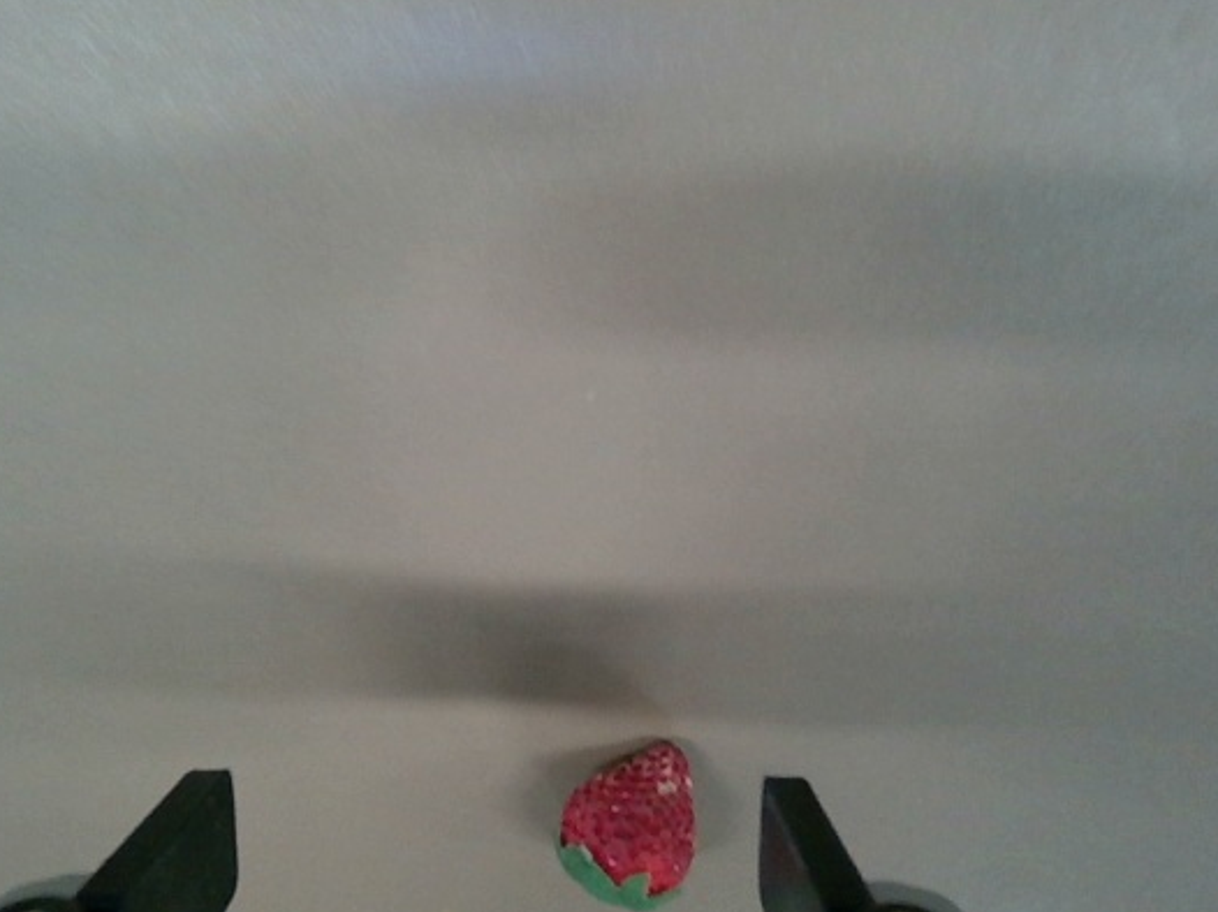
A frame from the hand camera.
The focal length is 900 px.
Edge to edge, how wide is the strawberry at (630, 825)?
3.0 cm.
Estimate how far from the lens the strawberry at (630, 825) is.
19.8 cm.
